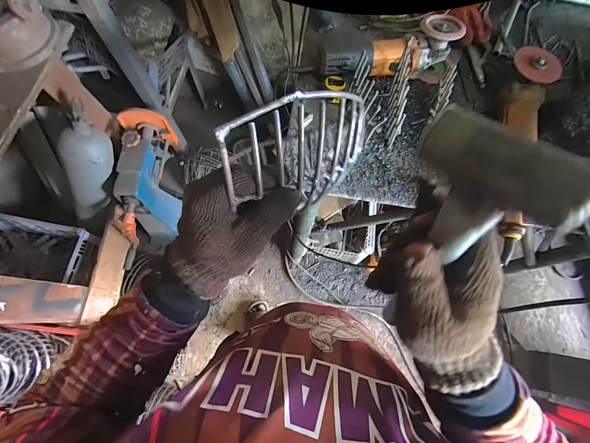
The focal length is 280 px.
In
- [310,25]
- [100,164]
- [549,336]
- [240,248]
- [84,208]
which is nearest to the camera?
[240,248]

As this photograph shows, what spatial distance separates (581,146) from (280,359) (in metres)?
0.646

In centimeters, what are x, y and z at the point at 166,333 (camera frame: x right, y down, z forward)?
(-12.0, 10.5, 26.1)

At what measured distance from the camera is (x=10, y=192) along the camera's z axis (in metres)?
1.290

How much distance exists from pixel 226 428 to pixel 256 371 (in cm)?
6.7

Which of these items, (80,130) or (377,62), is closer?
(377,62)

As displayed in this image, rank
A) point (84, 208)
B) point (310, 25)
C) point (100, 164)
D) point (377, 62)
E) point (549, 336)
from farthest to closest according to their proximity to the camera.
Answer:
1. point (549, 336)
2. point (84, 208)
3. point (100, 164)
4. point (310, 25)
5. point (377, 62)

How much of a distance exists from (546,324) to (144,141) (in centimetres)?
190.5

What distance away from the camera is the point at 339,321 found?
34.9cm

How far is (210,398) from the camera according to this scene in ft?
0.718

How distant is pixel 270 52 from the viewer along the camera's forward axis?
1.304 meters

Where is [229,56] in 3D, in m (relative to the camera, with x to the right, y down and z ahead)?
(-0.261, -0.663, 1.126)

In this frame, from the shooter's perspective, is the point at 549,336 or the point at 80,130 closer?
the point at 80,130

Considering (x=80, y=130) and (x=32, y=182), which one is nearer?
(x=80, y=130)

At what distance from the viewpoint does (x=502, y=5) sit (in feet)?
2.250

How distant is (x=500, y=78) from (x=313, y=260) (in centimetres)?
96.8

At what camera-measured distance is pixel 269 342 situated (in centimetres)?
29.3

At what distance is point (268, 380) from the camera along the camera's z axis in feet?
0.811

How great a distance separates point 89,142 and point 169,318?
0.918 meters

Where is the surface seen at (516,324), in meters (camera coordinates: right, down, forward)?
(1.031, 0.479, 1.295)

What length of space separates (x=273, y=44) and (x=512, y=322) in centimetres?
169.2

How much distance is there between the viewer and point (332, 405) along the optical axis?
238mm

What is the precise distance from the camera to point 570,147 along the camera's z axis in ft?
1.694
